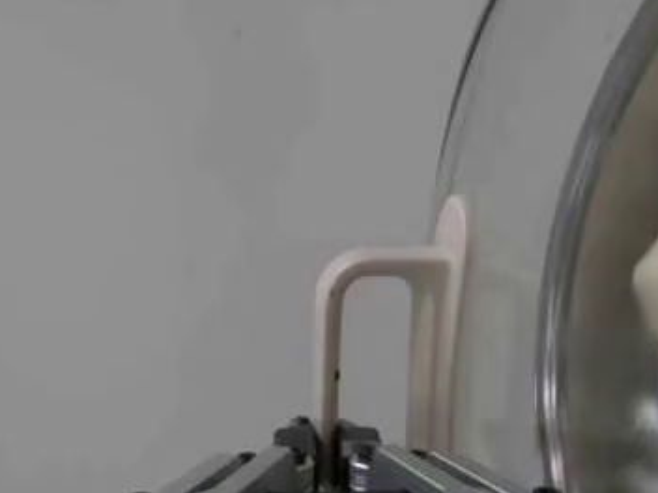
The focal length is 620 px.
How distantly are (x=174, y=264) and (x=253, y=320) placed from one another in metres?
0.087

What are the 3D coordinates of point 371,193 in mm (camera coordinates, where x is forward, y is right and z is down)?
(545, 35, -46)

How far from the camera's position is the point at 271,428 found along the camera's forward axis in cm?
55.0

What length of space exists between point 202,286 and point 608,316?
33.5cm

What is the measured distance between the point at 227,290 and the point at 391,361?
16.0 centimetres

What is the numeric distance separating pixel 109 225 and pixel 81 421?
18.5 centimetres

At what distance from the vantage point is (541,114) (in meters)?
0.540

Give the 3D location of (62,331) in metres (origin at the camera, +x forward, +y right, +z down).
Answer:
(0.548, -0.246, 0.078)

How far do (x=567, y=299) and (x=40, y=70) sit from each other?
0.476 meters

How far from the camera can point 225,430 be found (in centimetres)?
54.8

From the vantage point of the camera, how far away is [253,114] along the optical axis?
0.544 meters

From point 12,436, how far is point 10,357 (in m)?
0.075

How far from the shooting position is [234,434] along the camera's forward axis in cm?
54.8

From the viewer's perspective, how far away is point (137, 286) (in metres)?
0.547

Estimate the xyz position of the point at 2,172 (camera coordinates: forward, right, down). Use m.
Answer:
(0.546, -0.298, -0.067)

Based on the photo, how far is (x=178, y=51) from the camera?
544 millimetres

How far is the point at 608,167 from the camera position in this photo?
34.5 cm

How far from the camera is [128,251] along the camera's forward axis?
21.52 inches
